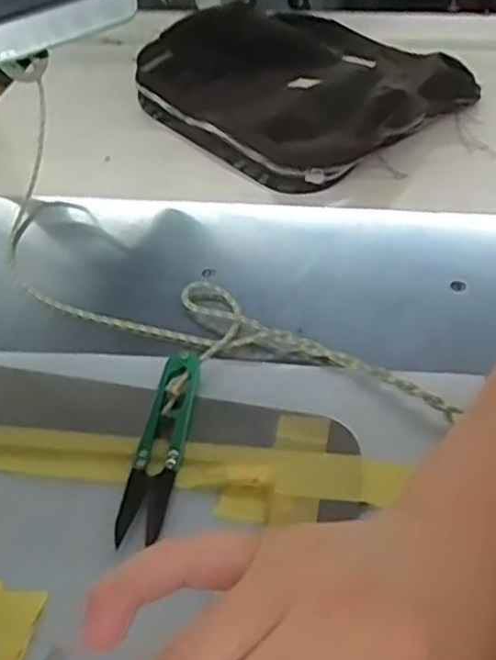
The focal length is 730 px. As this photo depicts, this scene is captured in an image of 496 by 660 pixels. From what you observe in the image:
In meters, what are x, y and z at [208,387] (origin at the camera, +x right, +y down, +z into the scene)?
(-0.020, 0.030, 0.377)

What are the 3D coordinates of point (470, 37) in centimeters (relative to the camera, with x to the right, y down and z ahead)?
(21.5, -28.2, 69.7)

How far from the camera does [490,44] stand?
2.303ft

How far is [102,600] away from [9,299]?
0.954ft

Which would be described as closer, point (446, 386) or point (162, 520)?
point (162, 520)

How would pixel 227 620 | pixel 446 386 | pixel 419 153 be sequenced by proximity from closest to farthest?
pixel 227 620
pixel 446 386
pixel 419 153

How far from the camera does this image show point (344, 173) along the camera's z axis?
1.674 ft

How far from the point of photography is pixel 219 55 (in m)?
0.65

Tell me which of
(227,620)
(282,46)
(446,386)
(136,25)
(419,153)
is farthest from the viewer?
(136,25)

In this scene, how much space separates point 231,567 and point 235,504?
0.13m

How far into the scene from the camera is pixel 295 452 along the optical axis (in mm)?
343

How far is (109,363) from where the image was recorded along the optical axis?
15.60 inches

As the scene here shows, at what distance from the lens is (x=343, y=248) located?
447mm

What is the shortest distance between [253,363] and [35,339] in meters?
0.13

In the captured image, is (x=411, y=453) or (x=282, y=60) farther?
(x=282, y=60)

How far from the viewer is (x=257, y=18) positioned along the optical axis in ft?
2.10

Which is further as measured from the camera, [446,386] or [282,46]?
[282,46]

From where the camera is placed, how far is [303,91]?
59.0 cm

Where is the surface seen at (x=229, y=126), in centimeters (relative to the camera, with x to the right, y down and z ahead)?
(-1.4, -15.7, 57.1)

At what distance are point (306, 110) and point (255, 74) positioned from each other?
0.09 metres

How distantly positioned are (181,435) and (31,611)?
0.325ft

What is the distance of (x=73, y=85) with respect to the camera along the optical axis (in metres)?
0.68

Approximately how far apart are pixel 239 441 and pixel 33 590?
0.357 feet
